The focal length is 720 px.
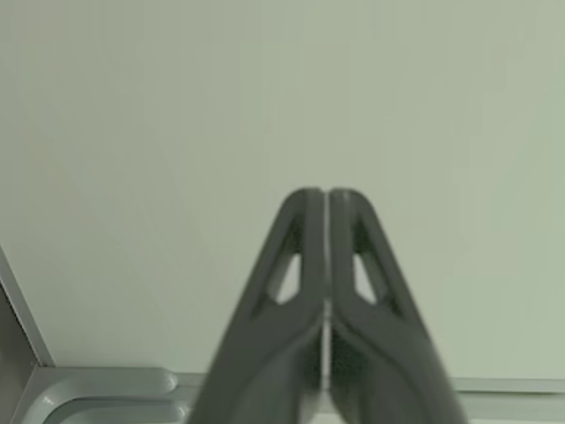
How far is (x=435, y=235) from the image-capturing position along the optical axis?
719 mm

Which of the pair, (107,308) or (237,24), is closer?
(237,24)

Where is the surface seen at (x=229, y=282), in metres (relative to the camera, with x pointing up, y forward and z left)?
(-0.076, 0.792, 0.056)

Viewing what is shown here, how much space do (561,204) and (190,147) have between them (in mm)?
358

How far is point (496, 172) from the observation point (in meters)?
0.659

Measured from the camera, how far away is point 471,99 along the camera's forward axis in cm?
61.4

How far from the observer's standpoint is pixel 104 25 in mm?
613

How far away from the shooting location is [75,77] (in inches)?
25.58

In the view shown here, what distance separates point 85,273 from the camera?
809mm

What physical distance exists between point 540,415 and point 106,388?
0.543 m

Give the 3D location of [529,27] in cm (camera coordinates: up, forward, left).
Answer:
(15.0, 56.4, -19.9)

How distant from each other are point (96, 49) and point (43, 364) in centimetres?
47.2

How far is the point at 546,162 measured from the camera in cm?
64.5

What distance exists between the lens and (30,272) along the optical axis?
0.819 metres

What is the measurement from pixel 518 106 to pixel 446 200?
0.120m

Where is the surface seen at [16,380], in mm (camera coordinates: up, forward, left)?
(-230, 1003, 363)

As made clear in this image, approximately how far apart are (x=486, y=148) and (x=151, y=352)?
47.9 cm

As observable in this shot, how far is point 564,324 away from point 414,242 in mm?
202

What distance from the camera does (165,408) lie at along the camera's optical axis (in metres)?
0.927
